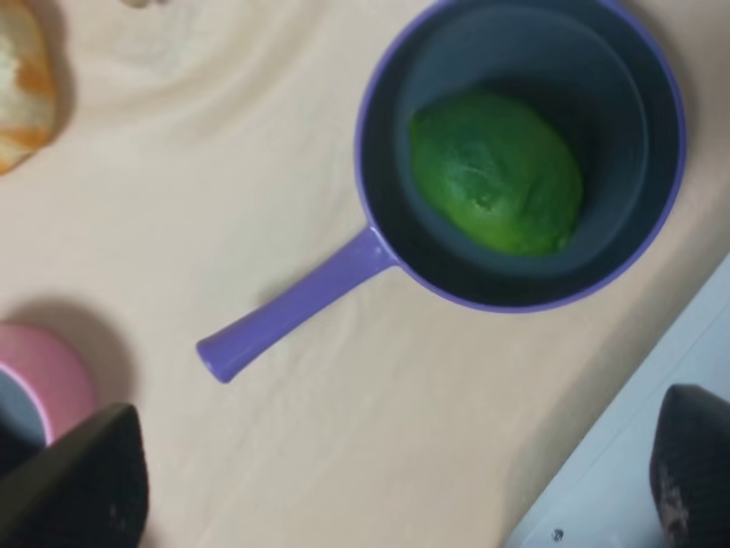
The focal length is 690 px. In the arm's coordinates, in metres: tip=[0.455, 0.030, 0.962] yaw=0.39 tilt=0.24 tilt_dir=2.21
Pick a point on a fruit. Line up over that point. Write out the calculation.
Fruit: pixel (493, 166)
Going straight down, the gripper lands at: (401, 269)
Gap right in the image ≈ 0.036 m
Gap up in the image ≈ 0.047 m
Image right, in the arm's axes = (cos(yaw), sin(yaw)) = (cos(0.39), sin(0.39)) = (0.925, 0.380)
Image up, in the arm's axes = (-sin(yaw), cos(yaw)) = (-0.380, 0.925)
Move = gap right × image right + gap up × image up = 0.036 × (0.925, 0.380) + 0.047 × (-0.380, 0.925) = (0.015, 0.057) m
Target = tip + move = (0.455, 0.030) + (0.015, 0.057) = (0.470, 0.087) m
Distance to move = √(0.015² + 0.057²) = 0.059 m
Lined up already (within 0.02 m)? 0.059 ≥ 0.02, so no
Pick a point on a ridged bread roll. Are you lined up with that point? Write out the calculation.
Ridged bread roll: pixel (26, 79)
Going straight down, the gripper lands at: (401, 269)
Gap right in the image ≈ -0.172 m
Gap up in the image ≈ 0.086 m
Image right, in the arm's axes = (cos(yaw), sin(yaw)) = (cos(0.39), sin(0.39)) = (0.925, 0.380)
Image up, in the arm's axes = (-sin(yaw), cos(yaw)) = (-0.380, 0.925)
Move = gap right × image right + gap up × image up = -0.172 × (0.925, 0.380) + 0.086 × (-0.380, 0.925) = (-0.192, 0.014) m
Target = tip + move = (0.455, 0.030) + (-0.192, 0.014) = (0.263, 0.044) m
Distance to move = √((-0.192)² + 0.014²) = 0.193 m
Lined up (within 0.02 m)? 0.193 ≥ 0.02, so no
